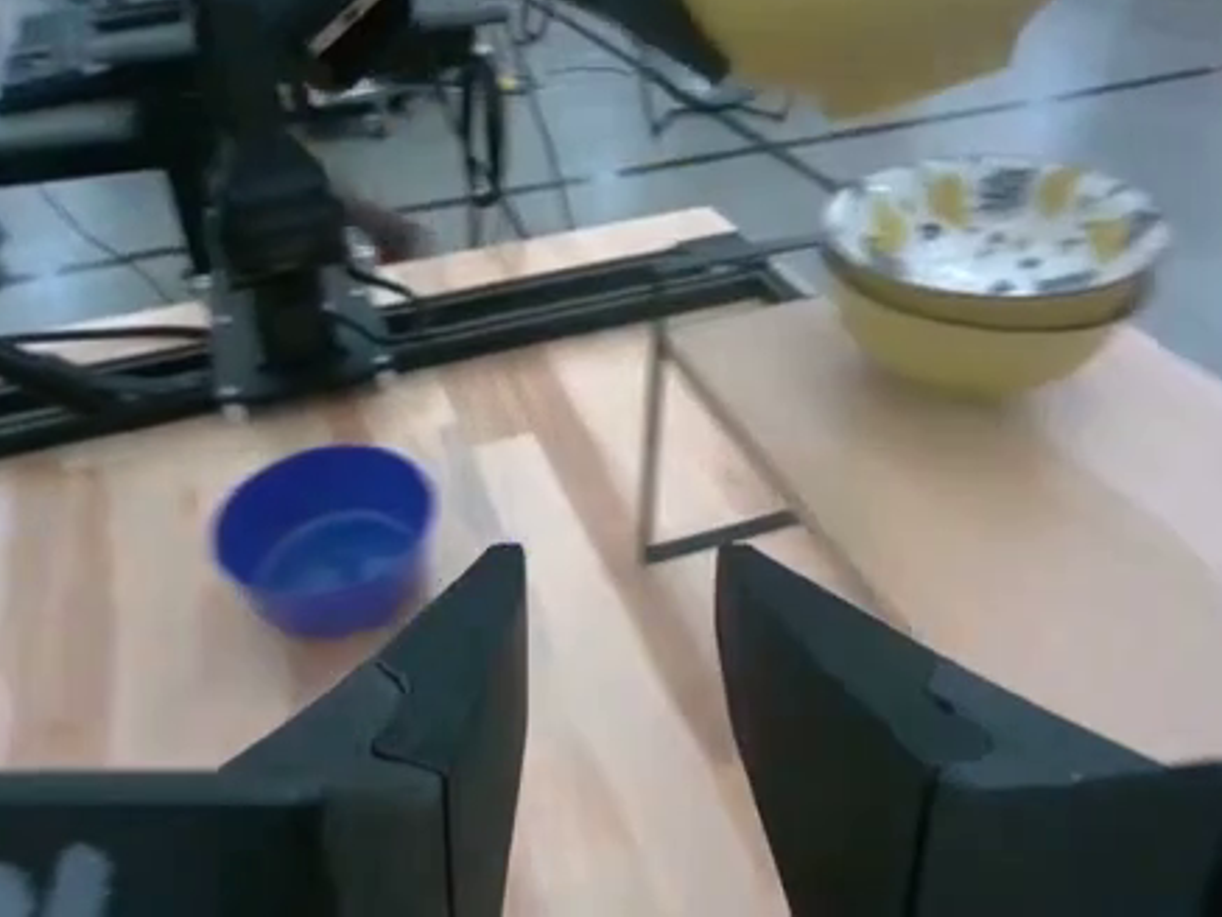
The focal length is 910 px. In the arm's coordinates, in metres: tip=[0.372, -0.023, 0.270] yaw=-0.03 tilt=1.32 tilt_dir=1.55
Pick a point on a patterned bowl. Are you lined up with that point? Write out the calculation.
Patterned bowl: at (988, 241)
Where the gripper would land if lowered vertically: below the image
Offset right in the image ≈ 0.178 m
Offset up in the image ≈ 0.276 m
Image right, in the arm's axes = (cos(yaw), sin(yaw)) = (cos(-0.03), sin(-0.03)) = (1.000, -0.030)
Image up, in the arm's axes = (-sin(yaw), cos(yaw)) = (0.030, 1.000)
Move = offset right × image right + offset up × image up = 0.178 × (1.000, -0.030) + 0.276 × (0.030, 1.000) = (0.186, 0.271) m
Target = tip + move = (0.372, -0.023) + (0.186, 0.271) = (0.558, 0.248) m
Length of the move = √(0.186² + 0.271²) = 0.329 m
Lined up (within 0.02 m)? 0.329 ≥ 0.02, so no
